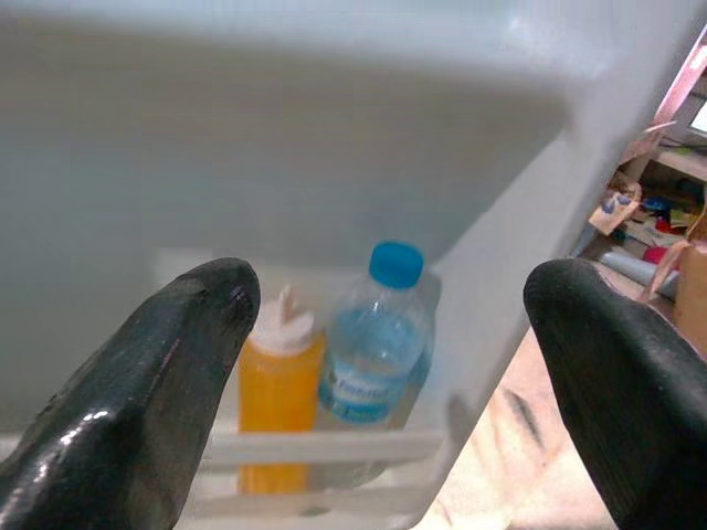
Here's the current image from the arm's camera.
Which sits in front relative to the camera, point x=542, y=104 or the orange squeeze bottle at pixel x=278, y=388?
Answer: point x=542, y=104
Which lies at the greater depth: point x=297, y=360 or point x=191, y=22?
Answer: point x=297, y=360
How far back from the lens is point x=246, y=479? Measure in centimetres. Digits only.
Answer: 28.0
point x=567, y=488 further from lens than point x=298, y=440
(Y/N)
Answer: Y
